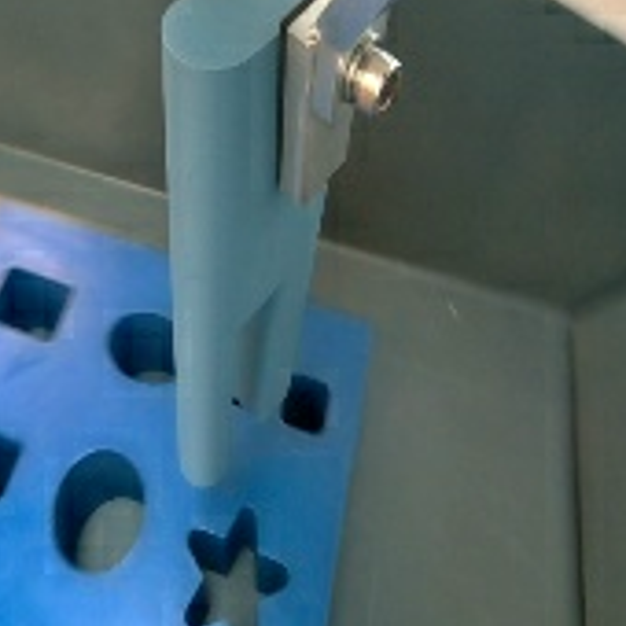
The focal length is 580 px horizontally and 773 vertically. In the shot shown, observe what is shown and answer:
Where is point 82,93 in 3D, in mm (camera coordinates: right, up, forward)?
(-157, 112, 370)

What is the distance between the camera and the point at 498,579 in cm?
31.9

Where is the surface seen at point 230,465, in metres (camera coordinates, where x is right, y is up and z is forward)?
(-0.040, -0.054, 0.274)

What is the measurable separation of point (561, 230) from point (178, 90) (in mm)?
301

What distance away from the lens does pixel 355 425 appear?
290 mm

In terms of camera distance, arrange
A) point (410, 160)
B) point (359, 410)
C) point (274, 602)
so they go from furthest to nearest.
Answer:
point (410, 160), point (359, 410), point (274, 602)

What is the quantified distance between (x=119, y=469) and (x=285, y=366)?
0.362 ft

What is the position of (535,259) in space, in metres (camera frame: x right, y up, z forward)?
(0.137, 0.026, 0.374)

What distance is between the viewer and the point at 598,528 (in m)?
0.322

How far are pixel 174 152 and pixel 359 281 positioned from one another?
26.9 centimetres

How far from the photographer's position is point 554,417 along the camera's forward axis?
36.1cm

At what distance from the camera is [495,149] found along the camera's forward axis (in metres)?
0.340

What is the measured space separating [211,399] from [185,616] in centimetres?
10.0

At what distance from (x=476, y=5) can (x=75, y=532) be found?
0.291 m

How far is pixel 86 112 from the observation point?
1.239 ft

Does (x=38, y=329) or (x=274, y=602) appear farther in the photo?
(x=38, y=329)

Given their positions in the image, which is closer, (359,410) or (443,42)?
(359,410)

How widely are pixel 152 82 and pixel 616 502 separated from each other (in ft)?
1.047

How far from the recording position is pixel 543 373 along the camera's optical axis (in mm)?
374

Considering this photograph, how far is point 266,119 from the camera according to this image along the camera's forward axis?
0.413 feet

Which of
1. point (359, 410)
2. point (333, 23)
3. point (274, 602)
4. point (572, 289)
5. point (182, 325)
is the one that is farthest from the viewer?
point (572, 289)

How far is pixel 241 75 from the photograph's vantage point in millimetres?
110
